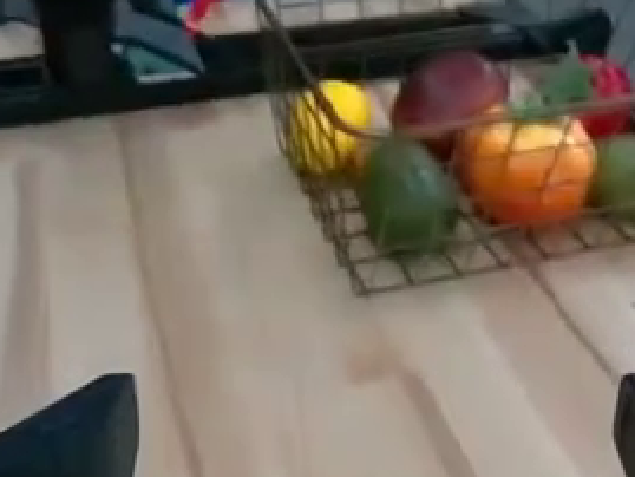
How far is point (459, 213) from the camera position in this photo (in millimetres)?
450

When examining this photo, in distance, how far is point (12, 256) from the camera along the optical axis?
1.467 ft

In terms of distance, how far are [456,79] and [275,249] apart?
0.521ft

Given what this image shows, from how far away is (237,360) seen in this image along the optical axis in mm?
385

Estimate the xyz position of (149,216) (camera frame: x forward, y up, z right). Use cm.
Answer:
(48.0, 1.3, -10.4)

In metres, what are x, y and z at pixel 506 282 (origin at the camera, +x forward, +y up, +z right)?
(0.436, -0.025, 0.107)

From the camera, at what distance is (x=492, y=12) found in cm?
68.6

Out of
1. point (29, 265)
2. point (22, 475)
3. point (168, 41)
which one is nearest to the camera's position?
point (22, 475)

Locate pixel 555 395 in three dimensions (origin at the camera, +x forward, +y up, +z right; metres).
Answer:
(0.370, -0.077, 0.116)

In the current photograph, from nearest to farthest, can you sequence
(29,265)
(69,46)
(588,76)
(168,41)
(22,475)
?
(22,475)
(29,265)
(588,76)
(69,46)
(168,41)

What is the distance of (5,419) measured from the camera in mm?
353

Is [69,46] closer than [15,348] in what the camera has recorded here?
No

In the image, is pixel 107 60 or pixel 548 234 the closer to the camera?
pixel 548 234

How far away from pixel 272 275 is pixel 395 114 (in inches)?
5.68

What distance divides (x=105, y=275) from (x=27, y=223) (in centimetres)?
7.4

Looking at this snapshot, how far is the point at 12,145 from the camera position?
1.778 feet

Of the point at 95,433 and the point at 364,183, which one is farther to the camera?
the point at 364,183

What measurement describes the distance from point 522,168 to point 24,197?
12.15 inches

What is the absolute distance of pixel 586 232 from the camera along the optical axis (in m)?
0.472

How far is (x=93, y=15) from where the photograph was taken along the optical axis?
538mm

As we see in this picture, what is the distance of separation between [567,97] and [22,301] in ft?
1.151

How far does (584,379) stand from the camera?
0.378 m

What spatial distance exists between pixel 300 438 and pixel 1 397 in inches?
5.73
